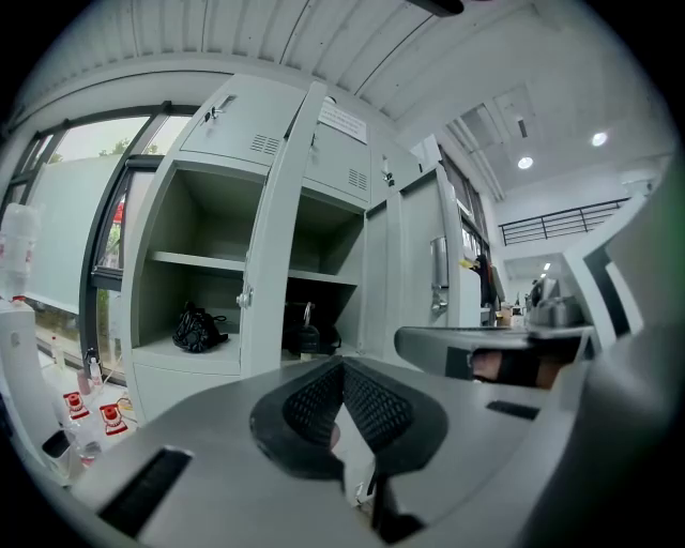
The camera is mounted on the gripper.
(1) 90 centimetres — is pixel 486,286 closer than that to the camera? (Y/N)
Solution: N
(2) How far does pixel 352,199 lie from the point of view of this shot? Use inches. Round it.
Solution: 18 inches
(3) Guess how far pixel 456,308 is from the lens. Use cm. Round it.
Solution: 22 centimetres
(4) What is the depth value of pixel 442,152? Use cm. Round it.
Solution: 283 centimetres
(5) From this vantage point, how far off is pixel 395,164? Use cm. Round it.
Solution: 59 centimetres
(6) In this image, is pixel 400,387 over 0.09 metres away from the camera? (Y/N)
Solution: N
